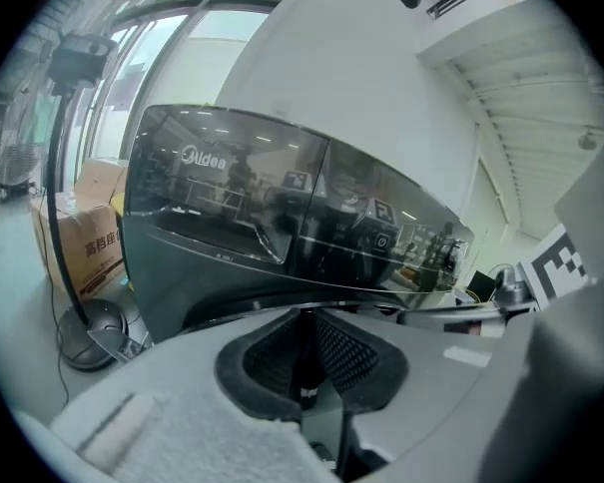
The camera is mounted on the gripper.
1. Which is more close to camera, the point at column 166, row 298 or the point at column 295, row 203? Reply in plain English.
Comparing how far the point at column 166, row 298 and the point at column 295, row 203 are from the camera, the nearer is the point at column 295, row 203.
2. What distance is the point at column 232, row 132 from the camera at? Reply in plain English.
The point at column 232, row 132 is at a depth of 0.101 m.
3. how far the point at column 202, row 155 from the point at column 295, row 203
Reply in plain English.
The segment joining the point at column 202, row 155 and the point at column 295, row 203 has a length of 0.091 m.
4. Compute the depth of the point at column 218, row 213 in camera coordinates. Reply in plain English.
From the viewpoint of this photo, the point at column 218, row 213 is 0.122 m away.
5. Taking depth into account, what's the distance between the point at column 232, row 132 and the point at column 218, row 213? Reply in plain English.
The segment joining the point at column 232, row 132 and the point at column 218, row 213 has a length of 0.070 m.
